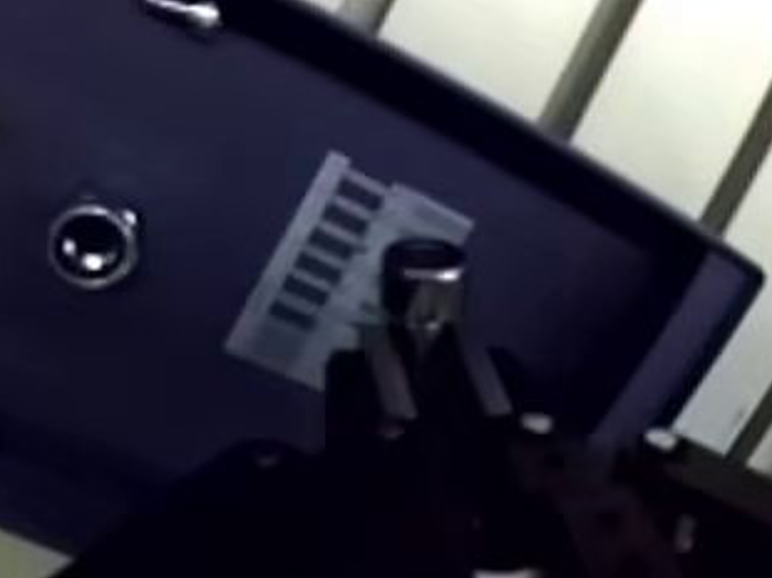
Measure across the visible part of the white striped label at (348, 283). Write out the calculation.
Actual size ≈ 5.0 cm
Endpoints: (296, 381), (403, 184)
Apparent size = √((403 - 296)² + (381 - 184)²) = 224 px
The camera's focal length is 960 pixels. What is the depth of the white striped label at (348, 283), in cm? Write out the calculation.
Distance from the camera = focal length × actual size / apparent size = 960 × 5.0 / 224 = 21.4 cm
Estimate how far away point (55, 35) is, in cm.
18.4
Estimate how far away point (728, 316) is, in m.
0.186
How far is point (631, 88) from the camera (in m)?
0.198
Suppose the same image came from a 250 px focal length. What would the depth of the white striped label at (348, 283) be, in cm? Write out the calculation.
Distance from the camera = focal length × actual size / apparent size = 250 × 5.0 / 224 = 5.6 cm
